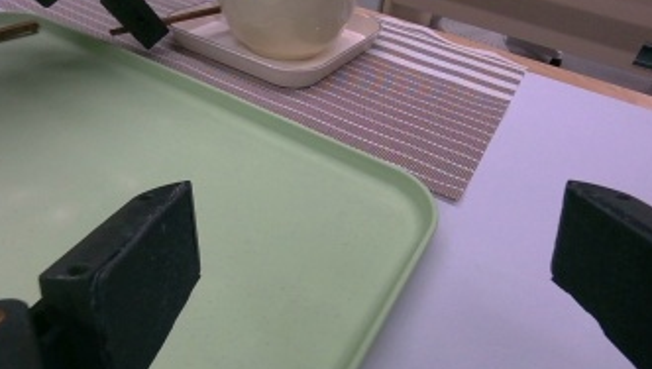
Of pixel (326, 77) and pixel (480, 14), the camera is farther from pixel (480, 14).
